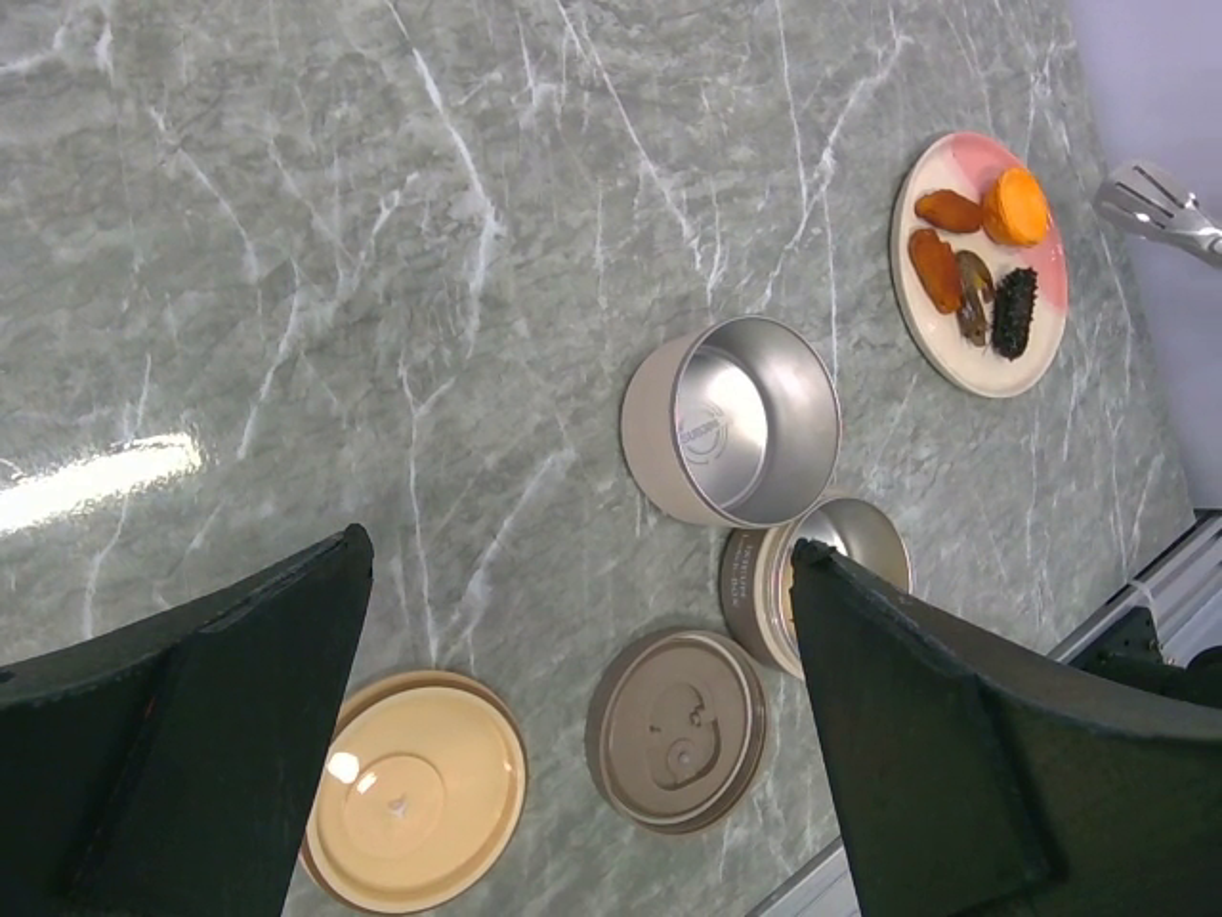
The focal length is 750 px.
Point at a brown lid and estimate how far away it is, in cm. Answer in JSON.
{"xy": [676, 730], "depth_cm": 43.7}
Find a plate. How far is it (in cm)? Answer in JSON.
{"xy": [965, 163], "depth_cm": 58.4}
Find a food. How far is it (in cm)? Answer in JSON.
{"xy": [944, 209], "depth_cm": 55.1}
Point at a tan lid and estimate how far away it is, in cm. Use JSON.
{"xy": [422, 791], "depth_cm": 35.9}
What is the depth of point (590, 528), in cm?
42.3
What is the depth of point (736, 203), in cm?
48.3
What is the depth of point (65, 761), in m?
0.068
